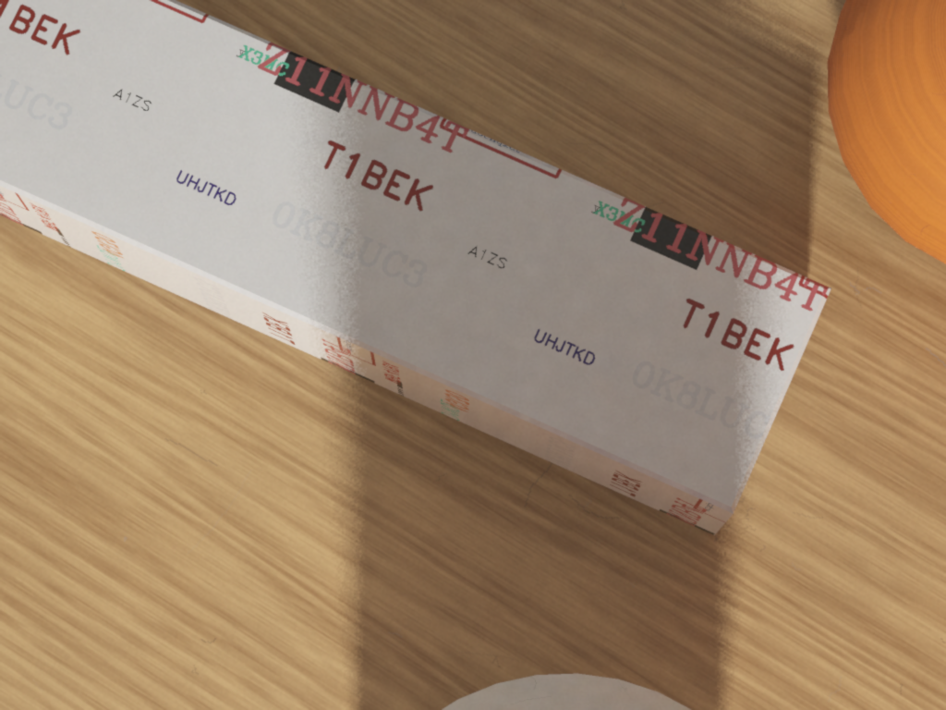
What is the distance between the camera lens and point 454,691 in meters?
0.463

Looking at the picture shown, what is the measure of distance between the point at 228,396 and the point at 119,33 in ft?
0.233

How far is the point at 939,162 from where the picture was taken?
42.7cm

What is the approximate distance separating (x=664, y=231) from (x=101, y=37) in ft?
0.349

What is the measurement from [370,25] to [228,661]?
125 millimetres

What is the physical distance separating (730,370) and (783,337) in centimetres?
1.1

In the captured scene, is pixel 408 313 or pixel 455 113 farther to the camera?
pixel 455 113

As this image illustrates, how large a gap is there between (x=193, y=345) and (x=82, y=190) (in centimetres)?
4.4

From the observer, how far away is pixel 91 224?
1.458ft

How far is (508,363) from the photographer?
440mm

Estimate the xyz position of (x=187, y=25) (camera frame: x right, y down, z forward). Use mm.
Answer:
(-51, -59, 451)

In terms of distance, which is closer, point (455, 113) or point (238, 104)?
point (238, 104)

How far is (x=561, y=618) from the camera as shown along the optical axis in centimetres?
46.6

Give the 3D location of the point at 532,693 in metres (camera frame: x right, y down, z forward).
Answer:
(0.008, 0.045, 0.335)

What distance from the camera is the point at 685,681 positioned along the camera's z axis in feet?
1.522

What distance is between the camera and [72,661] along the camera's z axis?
0.464 metres

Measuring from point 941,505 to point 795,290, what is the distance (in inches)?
2.25

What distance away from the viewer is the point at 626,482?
45.4 cm

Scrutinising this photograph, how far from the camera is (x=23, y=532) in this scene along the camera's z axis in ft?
1.537

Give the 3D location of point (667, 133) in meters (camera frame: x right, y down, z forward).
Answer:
(0.037, -0.042, 0.483)
